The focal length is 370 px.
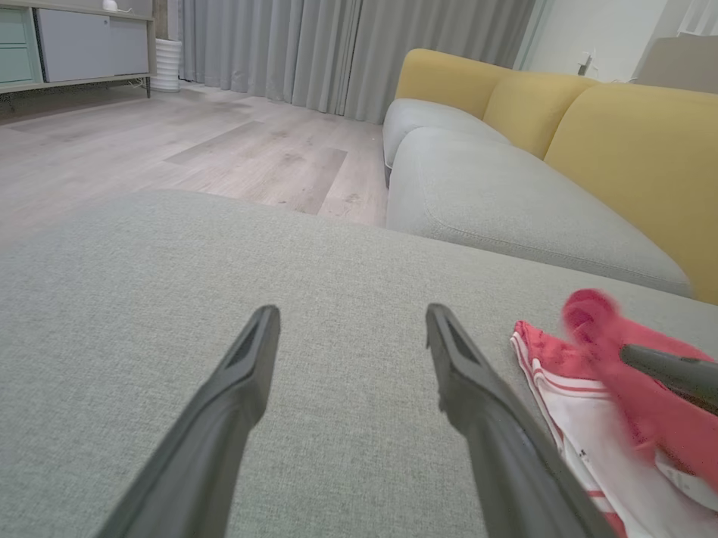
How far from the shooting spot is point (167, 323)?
257 mm

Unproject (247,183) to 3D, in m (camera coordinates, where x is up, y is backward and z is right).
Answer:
(0.358, -1.555, -0.468)

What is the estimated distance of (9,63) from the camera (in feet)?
5.00

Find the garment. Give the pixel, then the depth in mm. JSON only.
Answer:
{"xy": [593, 421], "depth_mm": 216}

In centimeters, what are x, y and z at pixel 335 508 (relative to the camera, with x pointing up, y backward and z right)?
(-12.0, -17.8, -1.2)

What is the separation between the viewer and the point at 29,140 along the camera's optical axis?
1492 millimetres

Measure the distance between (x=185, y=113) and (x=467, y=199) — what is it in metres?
2.31

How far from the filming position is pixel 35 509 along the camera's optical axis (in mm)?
151

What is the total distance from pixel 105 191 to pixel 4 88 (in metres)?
0.89

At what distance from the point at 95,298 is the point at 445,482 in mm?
273

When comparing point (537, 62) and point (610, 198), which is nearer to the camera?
point (610, 198)

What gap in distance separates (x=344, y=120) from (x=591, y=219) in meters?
2.93

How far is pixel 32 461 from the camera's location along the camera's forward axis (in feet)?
0.55

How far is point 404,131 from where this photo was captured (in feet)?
5.83

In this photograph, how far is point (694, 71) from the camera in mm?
1292

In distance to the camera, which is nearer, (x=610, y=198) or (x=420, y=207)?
(x=420, y=207)

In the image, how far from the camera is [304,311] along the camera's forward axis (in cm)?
29.3
